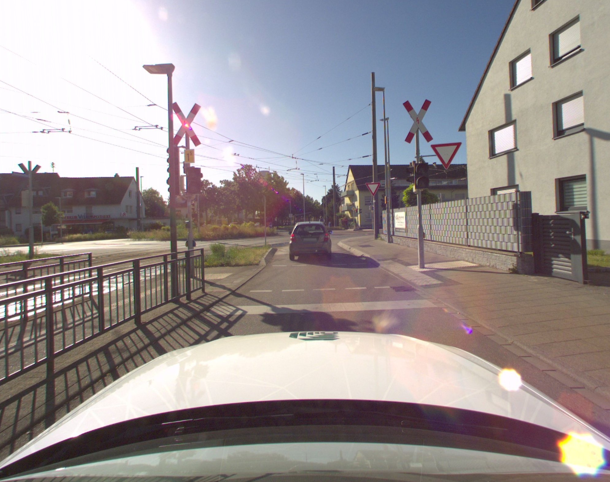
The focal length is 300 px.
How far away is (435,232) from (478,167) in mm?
7131

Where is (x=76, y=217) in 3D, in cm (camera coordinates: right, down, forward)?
(-3827, -392, 5049)

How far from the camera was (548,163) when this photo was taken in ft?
38.1

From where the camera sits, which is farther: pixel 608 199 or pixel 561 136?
pixel 561 136

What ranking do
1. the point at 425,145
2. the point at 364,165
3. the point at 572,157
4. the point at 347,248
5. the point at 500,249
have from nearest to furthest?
the point at 500,249 < the point at 425,145 < the point at 572,157 < the point at 347,248 < the point at 364,165

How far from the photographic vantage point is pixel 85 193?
2015 inches

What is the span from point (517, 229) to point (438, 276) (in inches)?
83.6

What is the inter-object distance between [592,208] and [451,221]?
5034 millimetres

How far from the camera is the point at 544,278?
6.34 m

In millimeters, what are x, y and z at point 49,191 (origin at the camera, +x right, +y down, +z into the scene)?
(-44008, -8433, 51514)

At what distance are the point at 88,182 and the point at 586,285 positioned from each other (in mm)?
66452

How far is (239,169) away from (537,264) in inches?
2274

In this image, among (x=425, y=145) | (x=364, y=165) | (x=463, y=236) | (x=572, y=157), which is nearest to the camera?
(x=425, y=145)

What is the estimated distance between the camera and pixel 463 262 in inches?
353

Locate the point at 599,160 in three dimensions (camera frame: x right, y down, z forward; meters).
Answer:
(9.97, -2.71, 9.75)

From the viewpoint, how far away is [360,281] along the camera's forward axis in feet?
25.0

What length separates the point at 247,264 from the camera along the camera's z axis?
10.8m

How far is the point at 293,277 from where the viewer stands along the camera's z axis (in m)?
8.39

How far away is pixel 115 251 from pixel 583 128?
23.2 m

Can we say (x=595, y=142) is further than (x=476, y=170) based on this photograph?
No

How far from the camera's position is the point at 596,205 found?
10014mm

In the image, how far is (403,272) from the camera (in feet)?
27.4

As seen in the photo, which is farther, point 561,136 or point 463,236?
point 561,136
